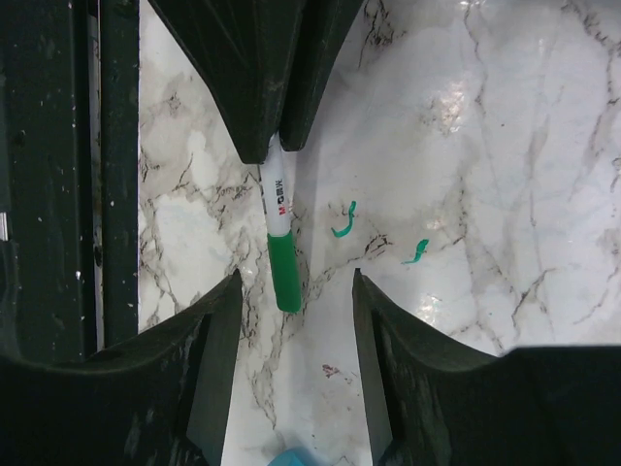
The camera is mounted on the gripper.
[request] What distance is the green cap at 281,247 from the camera at?
[reply] 15.7 cm
[request] How wide does the green cap at 281,247 measure?
[reply] 1.1 cm
